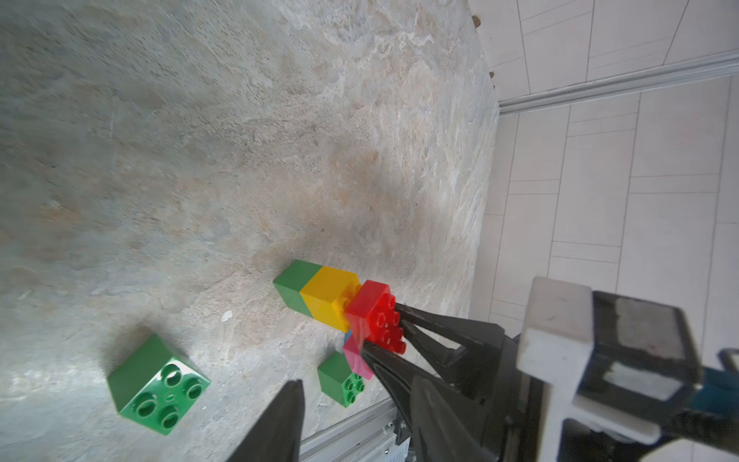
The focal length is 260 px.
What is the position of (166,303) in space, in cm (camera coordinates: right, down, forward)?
(-12.3, 3.6, 16.5)

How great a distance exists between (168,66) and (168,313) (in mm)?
142

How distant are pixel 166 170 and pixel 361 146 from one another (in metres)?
0.191

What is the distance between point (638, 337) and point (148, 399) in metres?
0.213

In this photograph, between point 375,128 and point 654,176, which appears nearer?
point 375,128

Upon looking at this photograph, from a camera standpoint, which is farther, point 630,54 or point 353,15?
point 630,54

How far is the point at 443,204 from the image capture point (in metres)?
0.496

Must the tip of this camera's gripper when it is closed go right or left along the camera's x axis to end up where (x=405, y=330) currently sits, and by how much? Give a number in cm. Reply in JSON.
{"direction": "right", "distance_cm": 3.6}

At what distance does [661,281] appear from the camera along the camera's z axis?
555 millimetres

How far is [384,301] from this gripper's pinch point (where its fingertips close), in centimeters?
9.5

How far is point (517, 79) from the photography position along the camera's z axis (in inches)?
26.98

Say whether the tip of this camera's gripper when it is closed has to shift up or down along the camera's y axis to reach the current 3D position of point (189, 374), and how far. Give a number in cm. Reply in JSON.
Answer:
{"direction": "down", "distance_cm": 2.0}

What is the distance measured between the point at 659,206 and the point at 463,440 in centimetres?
82.8

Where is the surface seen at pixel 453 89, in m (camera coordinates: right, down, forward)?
(0.178, -0.268, 0.481)

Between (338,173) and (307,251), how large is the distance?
0.083 m

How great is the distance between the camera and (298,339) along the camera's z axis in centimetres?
25.3

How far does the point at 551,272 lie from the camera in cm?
66.9

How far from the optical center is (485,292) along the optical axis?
752 mm

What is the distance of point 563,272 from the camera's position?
65.4cm

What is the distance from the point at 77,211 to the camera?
13.1cm

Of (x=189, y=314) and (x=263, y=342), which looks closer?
(x=189, y=314)

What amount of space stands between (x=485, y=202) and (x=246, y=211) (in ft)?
2.291

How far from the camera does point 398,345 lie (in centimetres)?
19.6

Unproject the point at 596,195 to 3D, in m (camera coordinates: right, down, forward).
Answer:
(0.588, -0.110, 0.636)

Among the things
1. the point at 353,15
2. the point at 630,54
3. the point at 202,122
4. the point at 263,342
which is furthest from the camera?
the point at 630,54

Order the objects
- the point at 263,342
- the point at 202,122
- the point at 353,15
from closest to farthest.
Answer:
1. the point at 202,122
2. the point at 263,342
3. the point at 353,15

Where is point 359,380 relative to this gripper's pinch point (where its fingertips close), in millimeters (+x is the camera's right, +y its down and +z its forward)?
(1, 89, 183)
